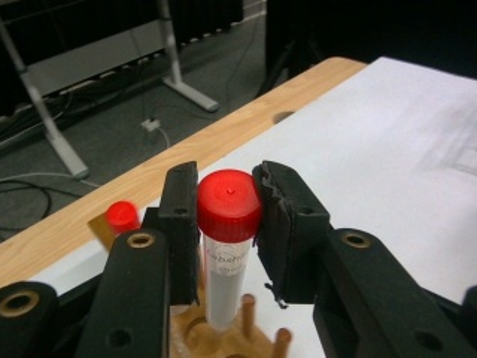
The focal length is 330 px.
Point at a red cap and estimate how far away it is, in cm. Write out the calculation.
Position in the image: (230, 206)
Endpoints: (228, 170), (228, 242)
Size in the image = 242 - 170 = 72 px
Physical size ≈ 2.0 cm
Depth = focal length · physical size / size in the image = 330 · 2.0 / 72 = 9.2 cm
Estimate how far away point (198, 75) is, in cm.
201.9
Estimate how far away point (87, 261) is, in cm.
34.7
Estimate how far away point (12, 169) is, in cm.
155.1
